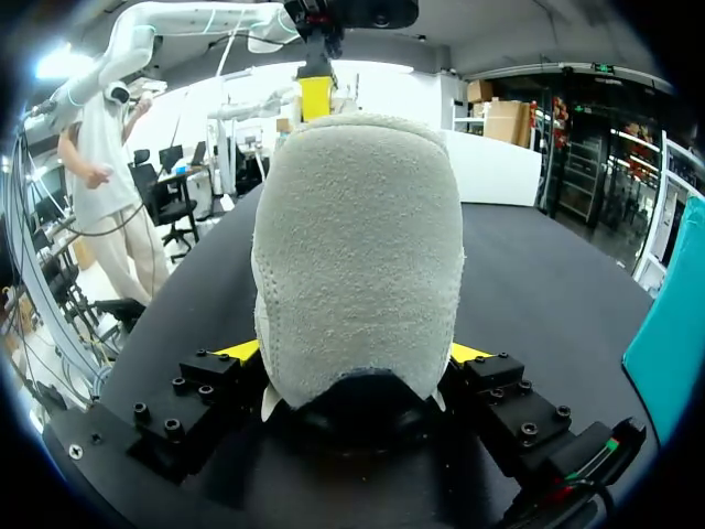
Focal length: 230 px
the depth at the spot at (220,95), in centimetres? 140 cm.
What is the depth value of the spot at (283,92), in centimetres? 114 cm.
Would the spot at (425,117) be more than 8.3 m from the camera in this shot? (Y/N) N.
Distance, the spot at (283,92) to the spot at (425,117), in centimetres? 377 cm.
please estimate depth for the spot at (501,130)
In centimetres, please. 247 cm.
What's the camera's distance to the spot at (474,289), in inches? 7 in.
